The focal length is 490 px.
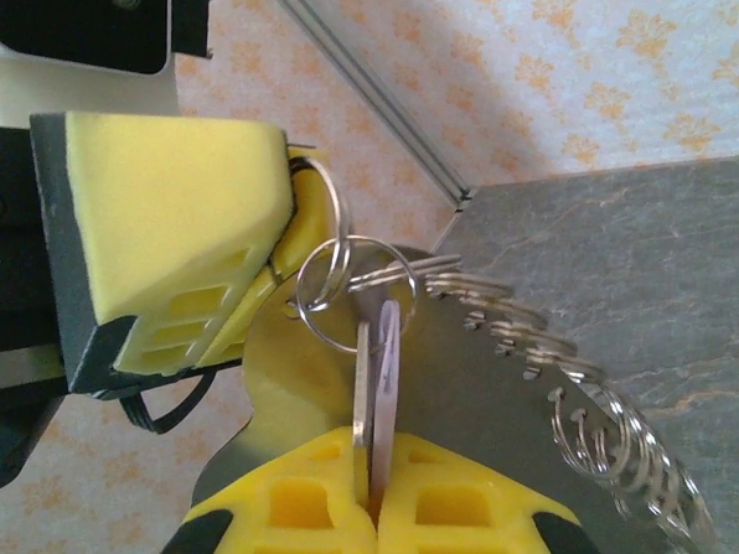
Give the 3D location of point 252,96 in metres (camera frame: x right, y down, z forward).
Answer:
(-0.174, -0.269, 0.720)

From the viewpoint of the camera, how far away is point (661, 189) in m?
0.54

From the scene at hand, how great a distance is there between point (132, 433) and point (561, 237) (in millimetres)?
650

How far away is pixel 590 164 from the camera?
2.103ft

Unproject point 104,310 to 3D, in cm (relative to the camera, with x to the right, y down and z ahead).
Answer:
(-4.1, 0.5, 7.7)

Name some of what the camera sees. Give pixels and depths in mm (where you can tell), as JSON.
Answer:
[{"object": "keyring", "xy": [575, 404]}, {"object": "grey table", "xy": [675, 267], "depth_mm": 458}]

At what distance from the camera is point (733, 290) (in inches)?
15.85

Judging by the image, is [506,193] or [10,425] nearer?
[10,425]

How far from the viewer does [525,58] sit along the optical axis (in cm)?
56.9

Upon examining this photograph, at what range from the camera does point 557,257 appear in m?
0.58

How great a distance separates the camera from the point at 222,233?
74 mm

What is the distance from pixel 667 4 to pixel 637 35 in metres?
0.04

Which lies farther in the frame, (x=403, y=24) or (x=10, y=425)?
(x=403, y=24)

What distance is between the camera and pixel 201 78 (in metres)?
0.68

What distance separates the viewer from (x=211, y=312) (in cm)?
9.4

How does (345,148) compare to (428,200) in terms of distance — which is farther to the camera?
(428,200)

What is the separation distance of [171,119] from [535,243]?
608mm

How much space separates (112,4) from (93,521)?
0.77 m
